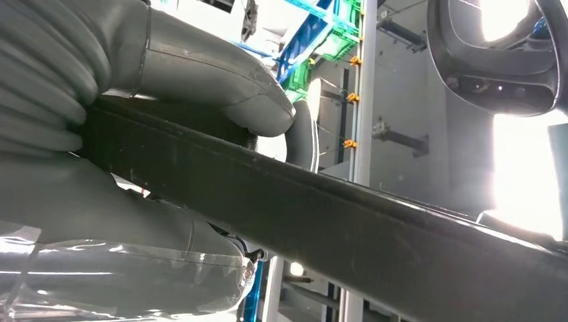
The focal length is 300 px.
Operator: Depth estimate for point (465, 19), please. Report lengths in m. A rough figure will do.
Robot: The depth is 0.32 metres.
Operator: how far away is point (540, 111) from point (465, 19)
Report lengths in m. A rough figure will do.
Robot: It's about 0.13 metres.
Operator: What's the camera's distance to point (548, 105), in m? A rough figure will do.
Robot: 0.27 metres from the camera.
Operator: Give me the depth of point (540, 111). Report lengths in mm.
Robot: It's about 275 millimetres away.
